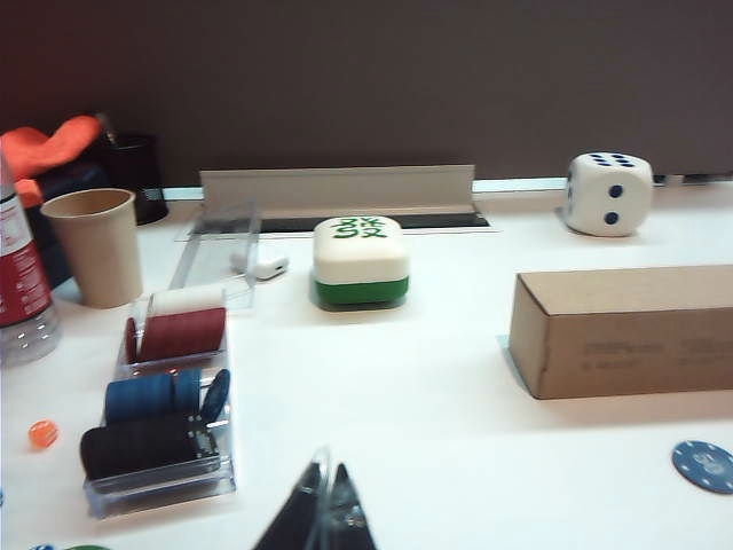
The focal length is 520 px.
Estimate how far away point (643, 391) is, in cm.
36.2
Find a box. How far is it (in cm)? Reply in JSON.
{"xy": [614, 331], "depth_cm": 34.0}
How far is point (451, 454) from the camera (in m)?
0.316
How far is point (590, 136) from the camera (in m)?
0.735
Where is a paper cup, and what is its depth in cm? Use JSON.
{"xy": [93, 222], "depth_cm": 43.1}
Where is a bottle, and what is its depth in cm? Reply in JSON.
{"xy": [29, 317], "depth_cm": 38.8}
